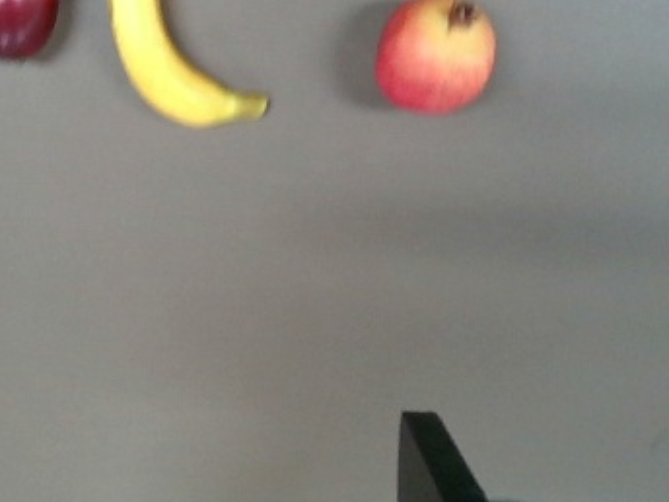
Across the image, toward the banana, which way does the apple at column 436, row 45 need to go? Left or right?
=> left
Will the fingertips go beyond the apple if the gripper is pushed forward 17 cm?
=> no
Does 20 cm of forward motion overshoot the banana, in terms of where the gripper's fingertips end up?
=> no
